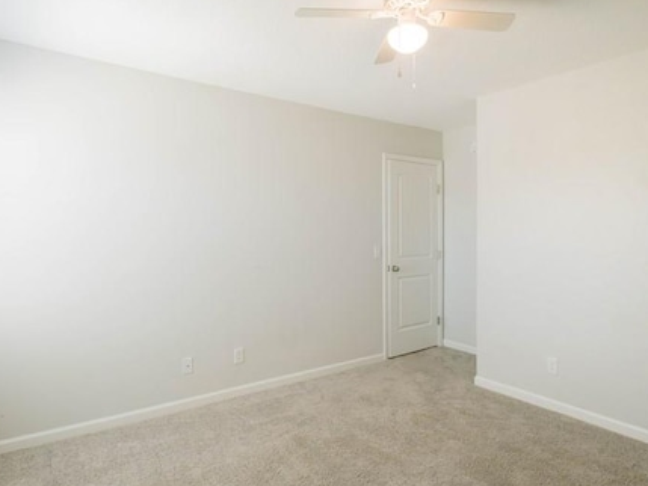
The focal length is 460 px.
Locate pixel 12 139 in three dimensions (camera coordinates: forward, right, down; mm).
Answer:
(2711, -1792, -601)

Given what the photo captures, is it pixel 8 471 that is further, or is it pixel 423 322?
pixel 423 322

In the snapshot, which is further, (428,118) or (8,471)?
(428,118)

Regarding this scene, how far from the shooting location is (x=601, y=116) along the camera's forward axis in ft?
9.46

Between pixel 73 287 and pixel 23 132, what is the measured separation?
3.16ft

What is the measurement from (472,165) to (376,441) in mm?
3000

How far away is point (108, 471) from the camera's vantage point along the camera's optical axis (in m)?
2.54

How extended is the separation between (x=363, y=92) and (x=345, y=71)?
0.51 meters

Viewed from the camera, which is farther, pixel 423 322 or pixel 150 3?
pixel 423 322

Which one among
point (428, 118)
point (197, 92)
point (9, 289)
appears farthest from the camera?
point (428, 118)

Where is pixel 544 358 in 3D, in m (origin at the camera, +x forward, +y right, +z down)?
(3.27, 1.60, 0.83)

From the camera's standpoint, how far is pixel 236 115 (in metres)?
3.54

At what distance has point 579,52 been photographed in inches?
106

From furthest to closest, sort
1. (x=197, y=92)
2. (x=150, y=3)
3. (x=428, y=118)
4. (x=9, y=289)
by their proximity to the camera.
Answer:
(x=428, y=118) > (x=197, y=92) > (x=9, y=289) > (x=150, y=3)

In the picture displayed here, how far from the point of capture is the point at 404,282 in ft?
15.2

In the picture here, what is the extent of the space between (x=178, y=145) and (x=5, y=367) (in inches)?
67.3

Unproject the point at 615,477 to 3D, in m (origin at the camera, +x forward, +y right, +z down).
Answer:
(2.32, 1.50, 1.21)

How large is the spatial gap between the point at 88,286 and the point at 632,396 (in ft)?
11.4

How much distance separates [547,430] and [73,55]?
380 centimetres

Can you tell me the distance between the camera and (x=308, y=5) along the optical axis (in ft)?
7.16

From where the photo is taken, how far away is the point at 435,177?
486cm

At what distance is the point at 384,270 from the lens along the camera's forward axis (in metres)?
4.47

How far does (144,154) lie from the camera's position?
123 inches
